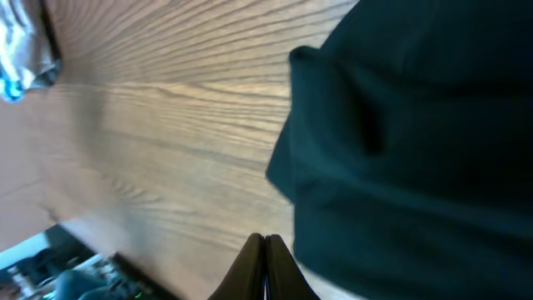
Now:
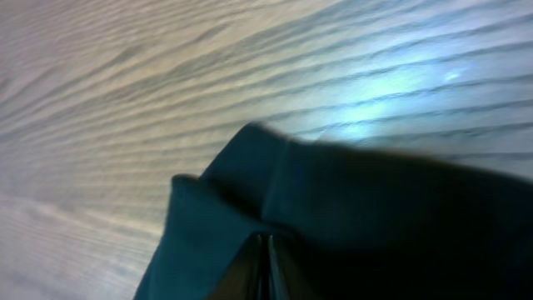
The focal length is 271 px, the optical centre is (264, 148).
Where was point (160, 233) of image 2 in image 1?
[286, 94]
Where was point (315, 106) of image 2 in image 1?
out of view
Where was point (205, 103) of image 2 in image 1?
out of view
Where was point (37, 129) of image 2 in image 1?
[157, 18]
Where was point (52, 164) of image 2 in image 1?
[177, 48]
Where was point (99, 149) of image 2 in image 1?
[221, 28]
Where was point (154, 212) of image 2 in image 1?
[279, 77]
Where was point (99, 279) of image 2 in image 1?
[230, 136]
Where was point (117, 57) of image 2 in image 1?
out of view
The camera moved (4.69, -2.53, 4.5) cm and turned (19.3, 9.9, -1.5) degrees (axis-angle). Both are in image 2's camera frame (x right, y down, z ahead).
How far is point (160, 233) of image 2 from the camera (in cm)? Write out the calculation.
Same point in image 1: (286, 94)
Lens distortion: small
With the camera's turn undone = (286, 94) rotated by (-19.3, -9.9, 1.5) degrees = (239, 186)
Parallax in x = 239 - 160 = 79 px
Pixels from centre = 239 - 264 = -25 px
Depth = (focal length * move right - pixels from centre * move ahead) / parallax = (271 * 4.69 - (-25) * 4.5) / 79 = (1270.99 - (-112.5)) / 79 = 1383.49 / 79 = 17.5 cm
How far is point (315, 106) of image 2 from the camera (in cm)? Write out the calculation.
Same point in image 1: out of view, so can't triangulate
Estimated depth: about 13.2 cm
